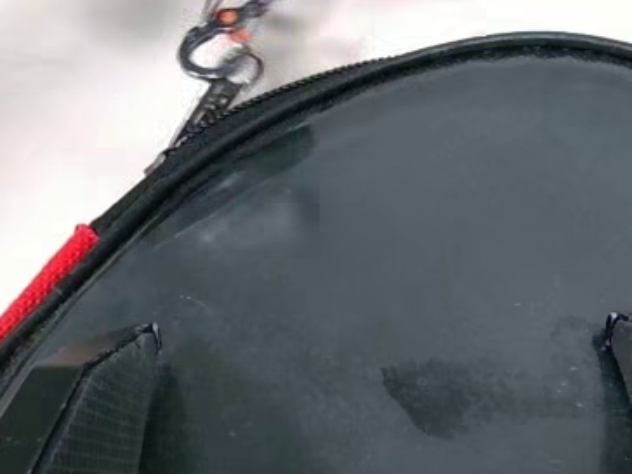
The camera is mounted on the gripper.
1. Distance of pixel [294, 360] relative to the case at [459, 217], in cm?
3.7 centimeters.
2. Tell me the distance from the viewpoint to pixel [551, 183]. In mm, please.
116 millimeters.
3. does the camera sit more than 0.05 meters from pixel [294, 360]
Yes.
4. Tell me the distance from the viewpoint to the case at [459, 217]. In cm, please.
11.5 centimeters.
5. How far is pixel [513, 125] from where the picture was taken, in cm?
12.2 centimeters.
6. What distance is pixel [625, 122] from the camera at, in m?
0.121 meters.
